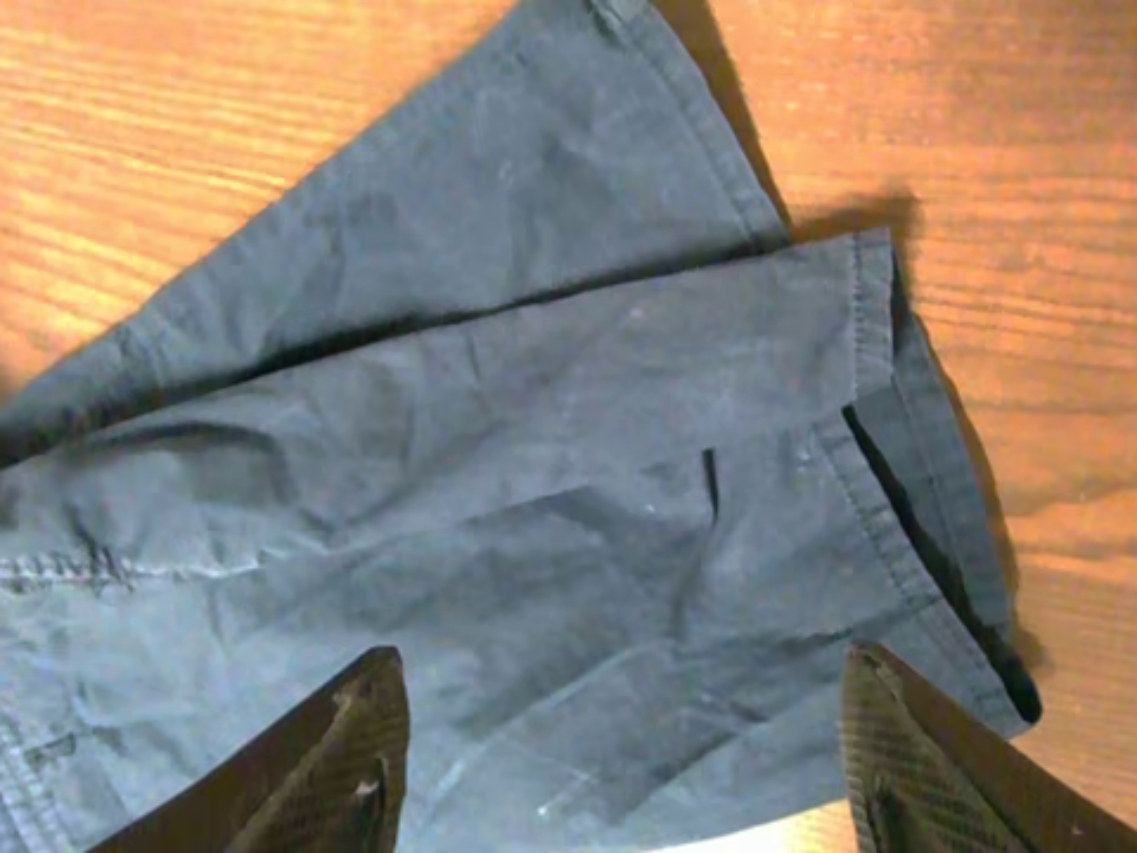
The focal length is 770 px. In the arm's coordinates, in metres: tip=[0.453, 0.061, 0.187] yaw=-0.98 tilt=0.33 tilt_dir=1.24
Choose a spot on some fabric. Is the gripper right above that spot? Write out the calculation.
Fabric: pixel (500, 427)
Spot straight below the gripper: (729, 433)
Error right in the picture ≈ -0.084 m
Error up in the picture ≈ 0.000 m
Picture right, in the arm's axes = (cos(yaw), sin(yaw)) = (cos(-0.98), sin(-0.98)) = (0.557, -0.830)
Picture up, in the arm's axes = (-sin(yaw), cos(yaw)) = (0.830, 0.557)
Move = error right × picture right + error up × picture up = -0.084 × (0.557, -0.830) + 0.000 × (0.830, 0.557) = (-0.047, 0.070) m
New position = tip + move = (0.453, 0.061) + (-0.047, 0.070) = (0.406, 0.131) m
Distance to move = √((-0.047)² + 0.070²) = 0.084 m
Lined up (within 0.02 m)? 0.084 ≥ 0.02, so no
